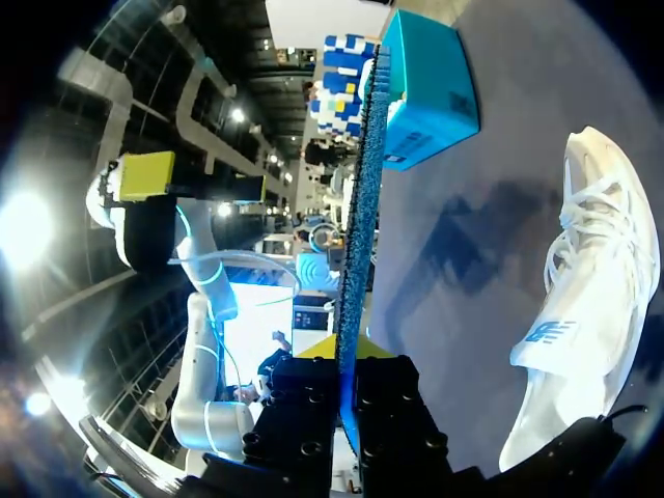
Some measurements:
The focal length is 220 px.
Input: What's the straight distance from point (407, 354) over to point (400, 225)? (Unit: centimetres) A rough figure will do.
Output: approx. 37 cm
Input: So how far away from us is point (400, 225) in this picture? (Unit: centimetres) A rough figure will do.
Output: approx. 64 cm
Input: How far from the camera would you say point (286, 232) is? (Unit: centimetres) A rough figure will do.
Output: approx. 683 cm
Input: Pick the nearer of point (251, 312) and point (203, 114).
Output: point (251, 312)
